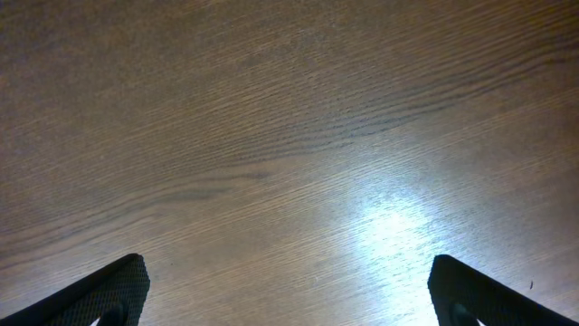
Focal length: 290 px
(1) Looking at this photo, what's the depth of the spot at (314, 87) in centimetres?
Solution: 23.3 centimetres
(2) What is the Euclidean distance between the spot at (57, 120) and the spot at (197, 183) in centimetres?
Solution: 11.4 centimetres
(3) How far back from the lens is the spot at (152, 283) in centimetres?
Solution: 27.0 centimetres
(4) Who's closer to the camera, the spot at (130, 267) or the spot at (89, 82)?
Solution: The spot at (130, 267)
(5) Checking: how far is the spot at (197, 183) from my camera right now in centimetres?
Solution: 24.6 centimetres
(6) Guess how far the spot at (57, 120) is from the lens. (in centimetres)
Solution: 22.2 centimetres
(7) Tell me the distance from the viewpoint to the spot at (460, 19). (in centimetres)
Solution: 22.8 centimetres
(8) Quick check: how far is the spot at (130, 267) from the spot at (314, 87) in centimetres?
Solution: 18.5 centimetres
